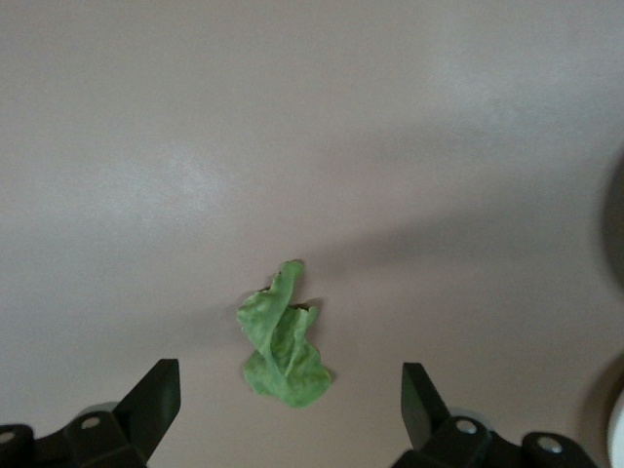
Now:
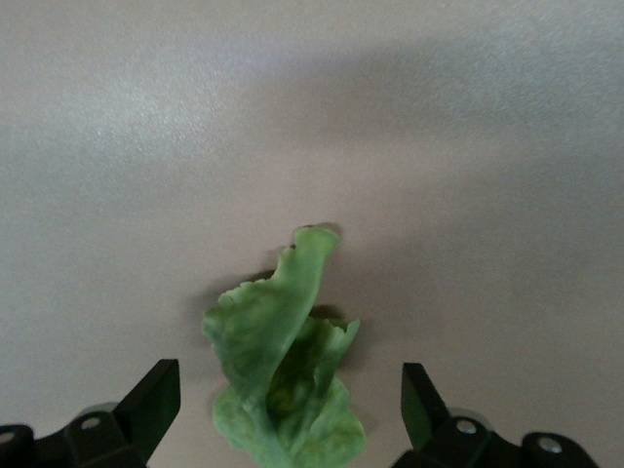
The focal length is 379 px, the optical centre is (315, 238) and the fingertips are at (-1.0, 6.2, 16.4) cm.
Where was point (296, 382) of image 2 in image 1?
[285, 340]
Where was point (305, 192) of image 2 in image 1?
[284, 245]
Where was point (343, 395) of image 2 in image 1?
[316, 355]
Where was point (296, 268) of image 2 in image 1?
[281, 283]
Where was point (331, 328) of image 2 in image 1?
[300, 310]
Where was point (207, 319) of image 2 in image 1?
[239, 312]
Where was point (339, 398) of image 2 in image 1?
[313, 356]
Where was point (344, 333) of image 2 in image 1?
[308, 313]
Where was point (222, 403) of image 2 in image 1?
[248, 363]
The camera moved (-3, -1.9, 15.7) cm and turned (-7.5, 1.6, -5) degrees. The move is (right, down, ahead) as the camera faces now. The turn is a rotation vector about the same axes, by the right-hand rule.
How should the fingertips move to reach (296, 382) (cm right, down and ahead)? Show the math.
Match in image 1: (285, 340)
Lens distortion: small
Corrected for the turn = (285, 340) rotated by (7.5, -1.6, 5) degrees = (269, 285)
Disparity in y = 285 - 382 = -97 px
Pixels from centre = 285 - 238 = 47 px
Depth = (focal length * move down - pixels from centre * move ahead) / disparity = (379 * (-1.9) - 47 * 15.7) / (-97) = (-720.1 - 737.9) / (-97) = -1458 / (-97) = 15.0 cm
Right of the camera = (x - centre x) * depth / focal length = (296 - 315) * 15.0 / 379 = -0.8 cm
Down from the camera = (y - centre y) * depth / focal length = (382 - 238) * 15.0 / 379 = 5.7 cm
Offset = (right, down, depth) - fingertips = (-0.8, 5.7, 15.0) - (-1.0, 6.2, 16.4) = (0.2, -0.5, -1.4) cm
Is that point where the fingertips would close? yes
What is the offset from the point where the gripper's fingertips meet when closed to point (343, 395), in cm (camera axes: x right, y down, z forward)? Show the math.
Match in image 1: (316, 355)
Lens distortion: small
Corrected for the turn = (316, 355) rotated by (7.5, -1.6, 5) degrees = (298, 302)
Disparity in y = 302 - 395 = -93 px
Pixels from centre = 302 - 238 = 64 px
Depth = (focal length * move down - pixels from centre * move ahead) / disparity = (379 * (-1.9) - 64 * 15.7) / (-93) = (-720.1 - 1004.8) / (-93) = -1724.9 / (-93) = 18.5 cm
Right of the camera = (x - centre x) * depth / focal length = (343 - 315) * 18.5 / 379 = 1.4 cm
Down from the camera = (y - centre y) * depth / focal length = (395 - 238) * 18.5 / 379 = 7.7 cm
Offset = (right, down, depth) - fingertips = (1.4, 7.7, 18.5) - (-1.0, 6.2, 16.4) = (2.4, 1.5, 2.1) cm
Is that point where the fingertips would close? no
